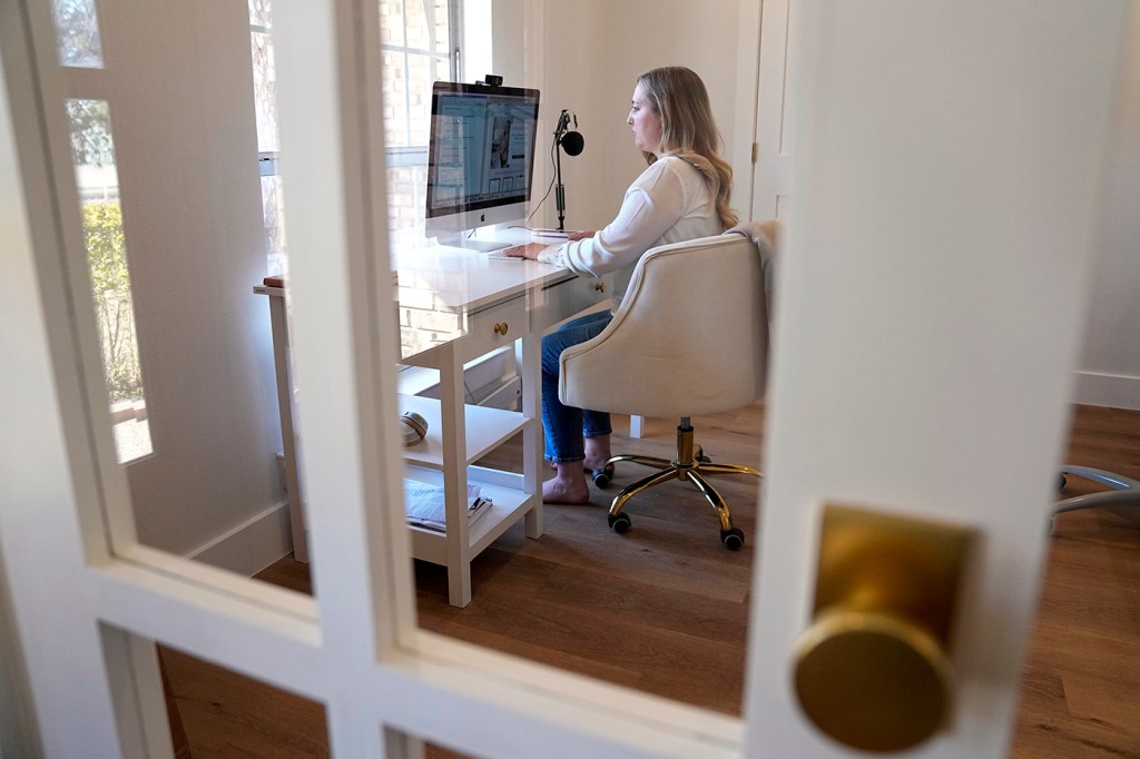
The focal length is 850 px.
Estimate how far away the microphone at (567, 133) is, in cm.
319.1
